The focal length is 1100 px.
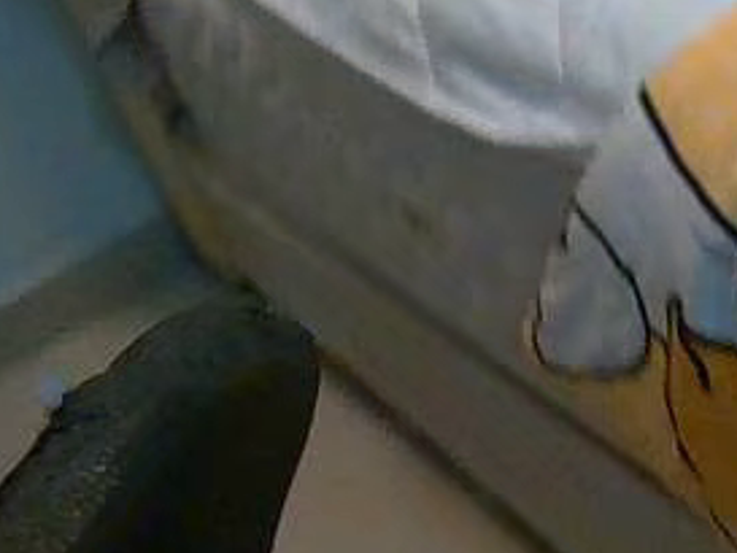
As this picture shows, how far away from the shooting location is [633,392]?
564 millimetres

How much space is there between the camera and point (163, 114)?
49.80 inches

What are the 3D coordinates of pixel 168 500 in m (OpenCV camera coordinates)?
(-0.013, 0.015, 0.074)

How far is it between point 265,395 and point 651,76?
18.29 inches

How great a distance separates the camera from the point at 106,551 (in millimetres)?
68

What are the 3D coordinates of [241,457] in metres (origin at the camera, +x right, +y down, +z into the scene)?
(-0.009, 0.014, 0.085)

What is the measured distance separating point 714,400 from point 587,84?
176mm

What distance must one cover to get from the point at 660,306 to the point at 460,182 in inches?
8.37

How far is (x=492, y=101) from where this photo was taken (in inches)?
24.66

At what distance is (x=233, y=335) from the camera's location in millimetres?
92

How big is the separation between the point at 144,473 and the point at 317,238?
0.955 metres

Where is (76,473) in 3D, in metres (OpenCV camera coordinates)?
(-0.018, 0.012, 0.073)

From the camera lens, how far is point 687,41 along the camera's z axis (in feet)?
1.677

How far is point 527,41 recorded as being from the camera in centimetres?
60.8

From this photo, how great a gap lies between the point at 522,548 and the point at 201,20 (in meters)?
0.553

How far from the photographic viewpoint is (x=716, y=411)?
0.512 metres

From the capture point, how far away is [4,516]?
7.1 cm

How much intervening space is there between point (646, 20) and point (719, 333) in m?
0.171
